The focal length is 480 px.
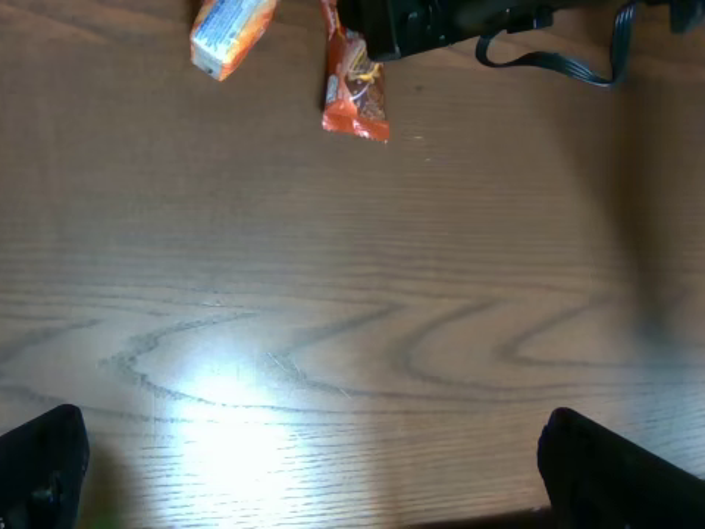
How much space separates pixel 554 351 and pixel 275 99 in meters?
0.312

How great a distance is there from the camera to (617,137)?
409 mm

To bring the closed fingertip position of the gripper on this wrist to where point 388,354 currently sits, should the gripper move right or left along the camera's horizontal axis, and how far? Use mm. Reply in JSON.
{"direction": "right", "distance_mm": 37}

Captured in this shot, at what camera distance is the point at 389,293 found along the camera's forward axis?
37.4 centimetres

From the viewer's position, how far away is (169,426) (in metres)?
0.341

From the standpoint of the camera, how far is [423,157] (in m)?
0.363

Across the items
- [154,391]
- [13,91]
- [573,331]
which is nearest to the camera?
[13,91]

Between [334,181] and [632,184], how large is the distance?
25.9 centimetres

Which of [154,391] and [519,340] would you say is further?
[519,340]

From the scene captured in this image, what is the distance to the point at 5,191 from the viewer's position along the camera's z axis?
0.936ft

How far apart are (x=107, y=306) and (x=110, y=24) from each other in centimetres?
18.4

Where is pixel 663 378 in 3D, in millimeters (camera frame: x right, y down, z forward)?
(287, 106, 466)

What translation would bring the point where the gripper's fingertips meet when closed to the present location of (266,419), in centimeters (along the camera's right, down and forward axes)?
(-5.7, 8.5, 26.7)

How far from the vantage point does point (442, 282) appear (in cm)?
38.5

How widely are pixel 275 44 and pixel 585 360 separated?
366 mm

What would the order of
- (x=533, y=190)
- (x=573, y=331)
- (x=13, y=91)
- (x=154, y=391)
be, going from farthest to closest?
(x=573, y=331) → (x=533, y=190) → (x=154, y=391) → (x=13, y=91)

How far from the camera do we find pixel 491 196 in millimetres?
385

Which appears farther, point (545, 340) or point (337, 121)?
point (545, 340)

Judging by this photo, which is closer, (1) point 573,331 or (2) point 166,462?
(2) point 166,462

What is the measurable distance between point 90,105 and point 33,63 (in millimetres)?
40

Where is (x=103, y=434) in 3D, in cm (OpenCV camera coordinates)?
(-18.0, 12.3, 32.8)

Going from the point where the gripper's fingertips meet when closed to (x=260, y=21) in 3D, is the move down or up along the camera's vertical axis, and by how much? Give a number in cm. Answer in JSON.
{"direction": "up", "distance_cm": 17.5}

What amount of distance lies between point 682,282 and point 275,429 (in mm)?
384

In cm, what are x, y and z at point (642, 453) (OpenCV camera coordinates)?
(4.5, 2.9, 7.7)

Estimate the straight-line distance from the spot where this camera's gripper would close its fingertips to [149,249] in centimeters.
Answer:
26.2

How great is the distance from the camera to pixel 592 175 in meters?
0.408

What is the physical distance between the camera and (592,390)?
1.459ft
